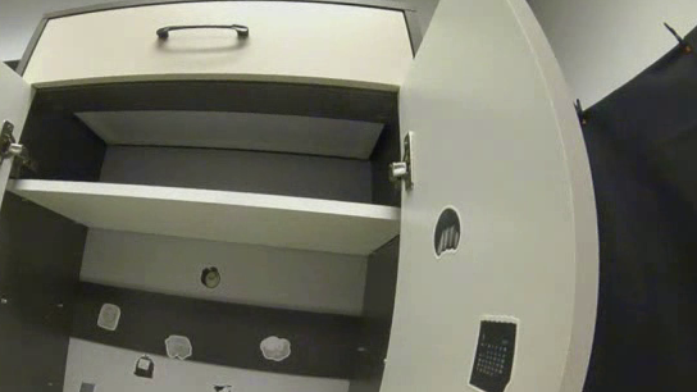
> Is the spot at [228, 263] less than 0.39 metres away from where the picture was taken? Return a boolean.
false
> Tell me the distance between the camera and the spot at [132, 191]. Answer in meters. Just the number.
0.410
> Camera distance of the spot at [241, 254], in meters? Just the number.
0.723
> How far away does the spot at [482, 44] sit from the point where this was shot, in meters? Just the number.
0.257
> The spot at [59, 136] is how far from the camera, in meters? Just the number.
0.521
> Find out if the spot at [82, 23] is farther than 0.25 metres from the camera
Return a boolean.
true
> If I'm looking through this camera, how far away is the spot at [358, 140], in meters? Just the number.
0.664
